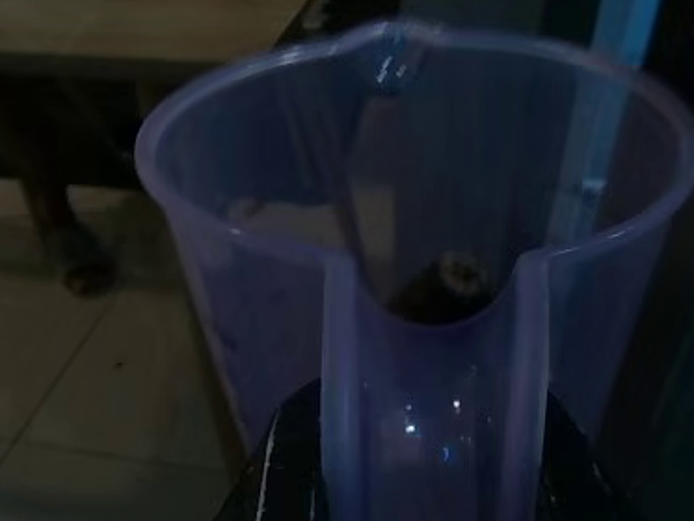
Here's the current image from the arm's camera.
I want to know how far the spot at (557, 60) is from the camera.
143 millimeters
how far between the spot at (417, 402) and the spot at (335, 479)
12 millimeters
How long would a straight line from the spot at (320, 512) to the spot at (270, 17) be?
637 millimeters
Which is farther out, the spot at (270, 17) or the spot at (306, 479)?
the spot at (270, 17)
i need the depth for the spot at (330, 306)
86 millimeters
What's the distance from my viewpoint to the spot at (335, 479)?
75 millimeters
